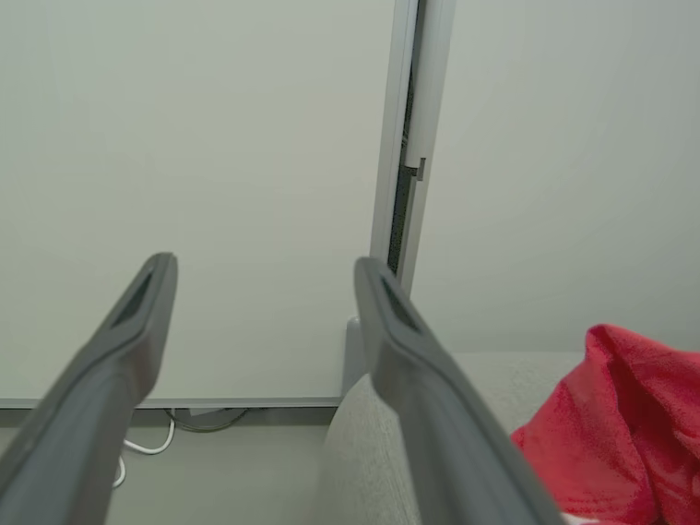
At what distance from the camera does the spot at pixel (227, 469) appear?
74.0 centimetres.

At what distance from the camera does the spot at pixel (616, 444) appear?
26.5 centimetres.

At what distance from the camera does the spot at pixel (95, 117) appear?
55.9 centimetres.

At what distance from the camera does the spot at pixel (380, 57) appear?
60.9 centimetres.

